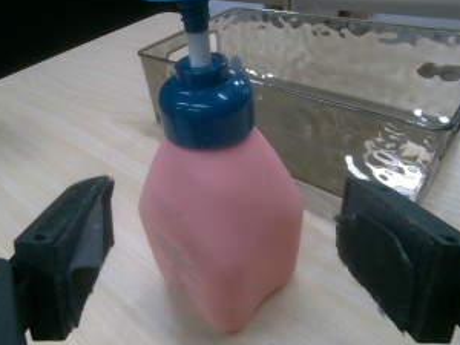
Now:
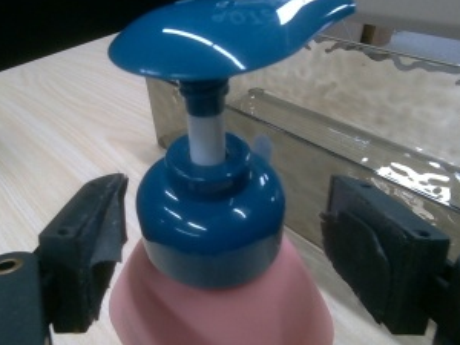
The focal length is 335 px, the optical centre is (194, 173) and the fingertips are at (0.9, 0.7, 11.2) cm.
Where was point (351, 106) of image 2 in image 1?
[319, 71]
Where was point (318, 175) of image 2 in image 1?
[291, 115]
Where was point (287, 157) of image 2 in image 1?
[266, 107]
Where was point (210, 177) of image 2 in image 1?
[206, 70]
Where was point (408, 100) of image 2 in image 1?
[364, 60]
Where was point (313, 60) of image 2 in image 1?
[284, 36]
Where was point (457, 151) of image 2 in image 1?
[411, 99]
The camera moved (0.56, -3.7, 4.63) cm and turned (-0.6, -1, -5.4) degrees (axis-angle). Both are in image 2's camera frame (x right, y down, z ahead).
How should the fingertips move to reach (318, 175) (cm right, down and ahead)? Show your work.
Match in image 1: (291, 115)
Lens distortion: small
Without the rotation = (291, 115) rotated by (0.6, 1, 5.4) degrees = (303, 121)
Disparity in y = 121 - 175 = -54 px
Pixels from centre = 121 - 173 = -52 px
Depth = (focal length × move down - pixels from centre × move ahead) / disparity = (335 × (-3.7) - (-52) × 4.63) / (-54) = (-1239.5 - (-240.76)) / (-54) = -998.74 / (-54) = 18.5 cm
Right of the camera = (x - centre x) × depth / focal length = (318 - 194) × 18.5 / 335 = 6.8 cm
Down from the camera = (y - centre y) × depth / focal length = (175 - 173) × 18.5 / 335 = 0.1 cm
From the fingertips = (right, down, depth) - fingertips = (6.8, 0.1, 18.5) - (0.9, 0.7, 11.2) = (5.9, -0.6, 7.3) cm
Between the fingers? no
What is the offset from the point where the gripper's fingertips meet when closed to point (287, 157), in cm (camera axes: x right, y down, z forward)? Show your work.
Match in image 1: (266, 107)
Lens distortion: small
Without the rotation = (266, 107) rotated by (0.6, 1, 5.4) degrees = (278, 110)
Disparity in y = 110 - 157 = -47 px
Pixels from centre = 110 - 173 = -63 px
Depth = (focal length × move down - pixels from centre × move ahead) / disparity = (335 × (-3.7) - (-63) × 4.63) / (-47) = (-1239.5 - (-291.69)) / (-47) = -947.81 / (-47) = 20.2 cm
Right of the camera = (x - centre x) × depth / focal length = (287 - 194) × 20.2 / 335 = 5.6 cm
Down from the camera = (y - centre y) × depth / focal length = (157 - 173) × 20.2 / 335 = -1.0 cm
From the fingertips = (right, down, depth) - fingertips = (5.6, -1.0, 20.2) - (0.9, 0.7, 11.2) = (4.7, -1.7, 9.0) cm
Between the fingers? no
